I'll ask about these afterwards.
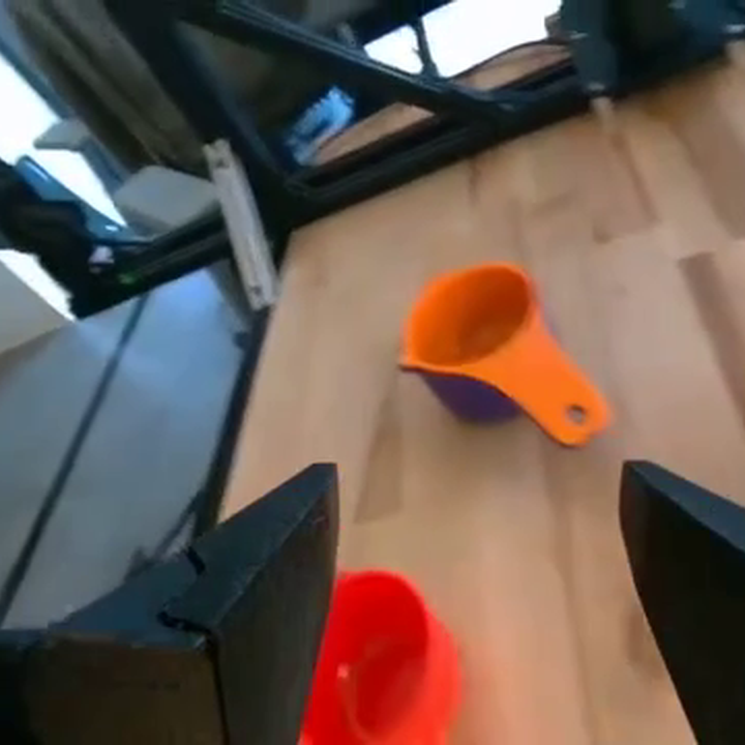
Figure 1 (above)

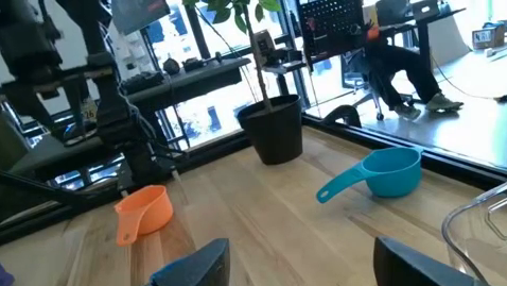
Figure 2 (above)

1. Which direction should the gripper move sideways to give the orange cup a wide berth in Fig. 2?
right
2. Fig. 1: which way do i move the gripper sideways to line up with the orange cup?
right
